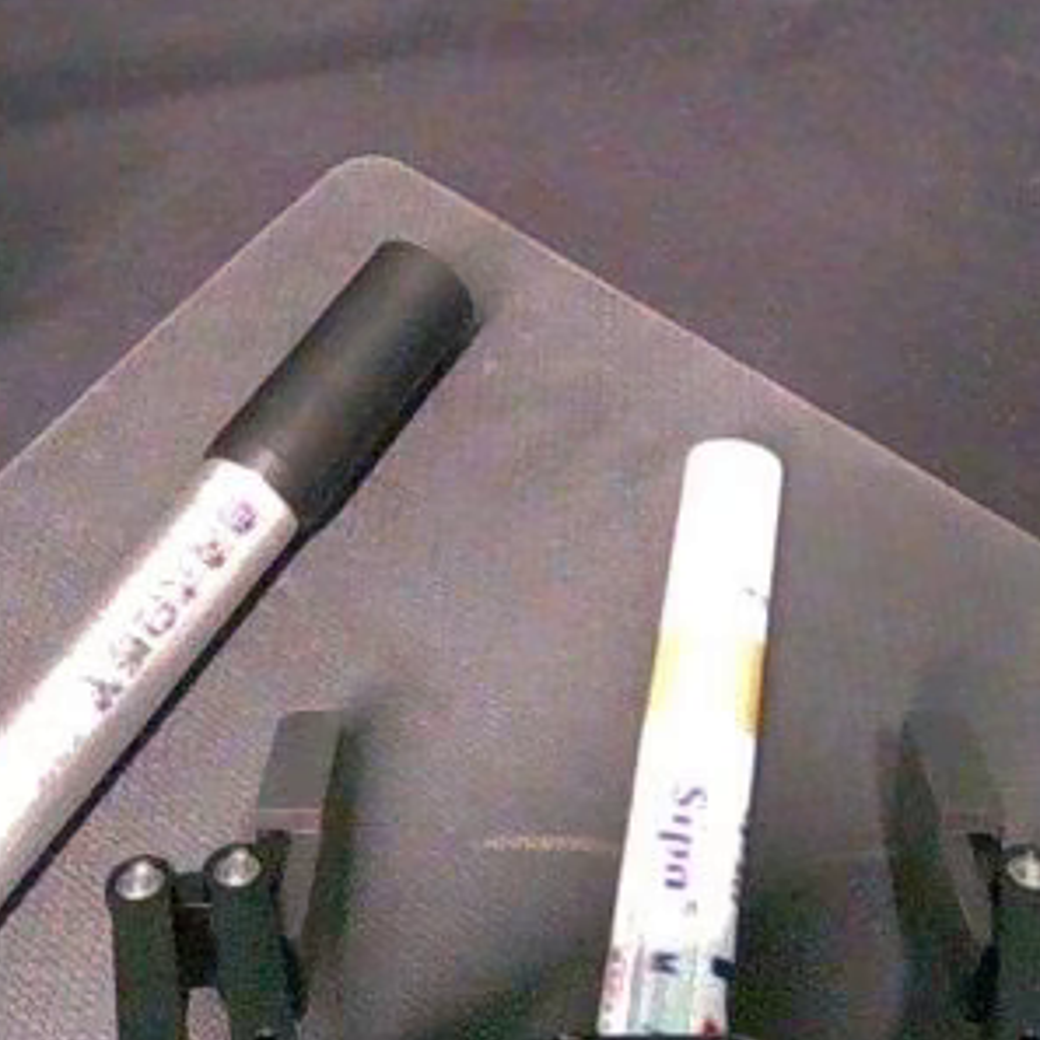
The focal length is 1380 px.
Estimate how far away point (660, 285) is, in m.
0.237
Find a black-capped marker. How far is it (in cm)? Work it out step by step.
Position in the image: (117, 667)
Edge pixels: (69, 647), (155, 718)
Apparent size = sqrt((155 - 69)^2 + (718 - 647)^2) = 112 px
Physical size ≈ 1.5 cm
Depth = focal length * physical size / apparent size = 1380 * 1.5 / 112 = 18.5 cm
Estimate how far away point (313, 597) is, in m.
0.203
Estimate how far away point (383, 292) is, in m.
0.215
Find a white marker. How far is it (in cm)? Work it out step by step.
Position in the image: (684, 709)
Edge pixels: (643, 733), (757, 747)
Apparent size = sqrt((757 - 643)^2 + (747 - 733)^2) = 115 px
Physical size ≈ 1.5 cm
Depth = focal length * physical size / apparent size = 1380 * 1.5 / 115 = 18.0 cm
